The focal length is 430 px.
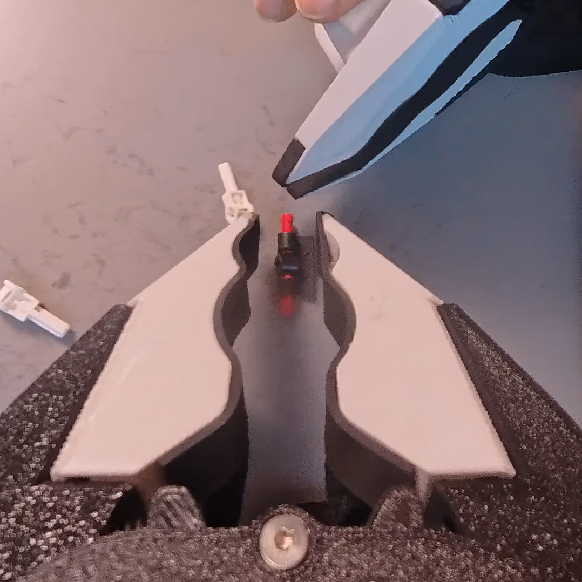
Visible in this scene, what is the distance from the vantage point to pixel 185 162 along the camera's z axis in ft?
0.528

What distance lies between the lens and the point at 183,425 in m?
0.072

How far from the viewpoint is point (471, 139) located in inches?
8.00

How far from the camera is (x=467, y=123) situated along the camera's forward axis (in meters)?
0.204

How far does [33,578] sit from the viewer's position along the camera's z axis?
2.01 inches

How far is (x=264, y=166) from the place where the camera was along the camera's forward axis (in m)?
0.170

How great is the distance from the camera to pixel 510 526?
0.194 feet

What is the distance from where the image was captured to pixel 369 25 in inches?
4.78
